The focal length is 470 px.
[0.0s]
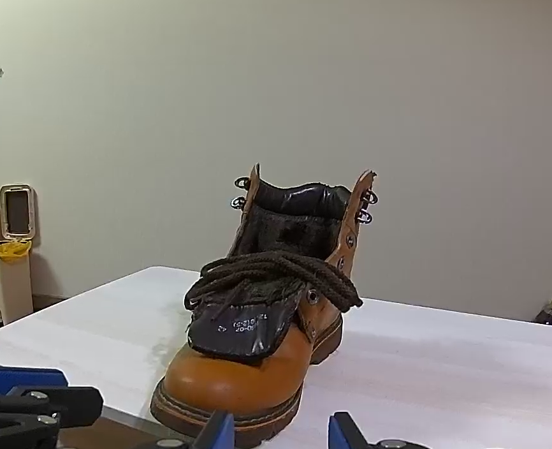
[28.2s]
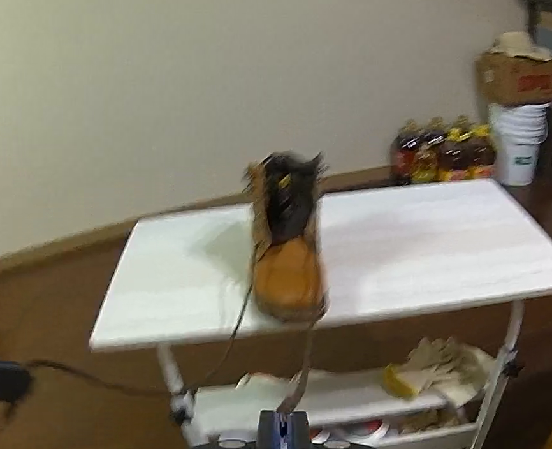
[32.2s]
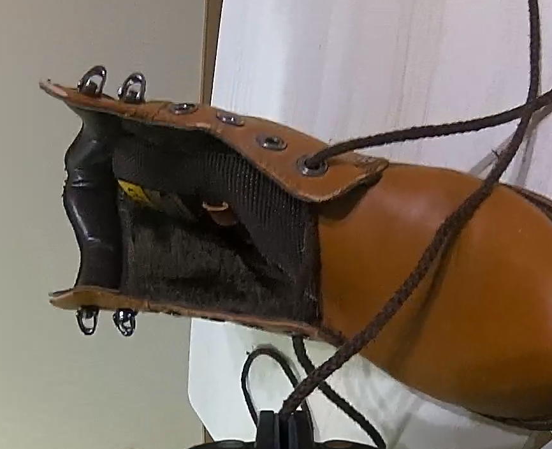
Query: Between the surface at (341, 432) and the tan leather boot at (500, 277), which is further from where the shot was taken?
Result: The surface at (341, 432) is the farther one.
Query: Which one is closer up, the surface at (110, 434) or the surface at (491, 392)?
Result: That's the surface at (491, 392).
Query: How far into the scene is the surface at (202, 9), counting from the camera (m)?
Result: Maybe 1.73 m.
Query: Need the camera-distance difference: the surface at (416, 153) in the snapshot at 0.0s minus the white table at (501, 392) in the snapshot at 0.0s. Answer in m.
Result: The surface at (416, 153) in the snapshot at 0.0s is farther by 1.50 m.
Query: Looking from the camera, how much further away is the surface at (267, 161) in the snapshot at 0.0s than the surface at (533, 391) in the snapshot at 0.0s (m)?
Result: I'd say 1.62 m.
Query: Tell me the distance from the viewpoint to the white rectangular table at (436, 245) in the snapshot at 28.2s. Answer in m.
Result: About 0.78 m.
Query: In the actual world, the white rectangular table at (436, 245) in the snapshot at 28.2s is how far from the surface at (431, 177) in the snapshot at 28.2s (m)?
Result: I get 1.55 m.
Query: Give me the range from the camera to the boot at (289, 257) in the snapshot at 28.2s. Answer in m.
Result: The boot at (289, 257) in the snapshot at 28.2s sits about 0.67 m away.
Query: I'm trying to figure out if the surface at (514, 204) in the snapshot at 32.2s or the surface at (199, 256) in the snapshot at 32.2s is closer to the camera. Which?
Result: The surface at (514, 204) in the snapshot at 32.2s is closer to the camera.
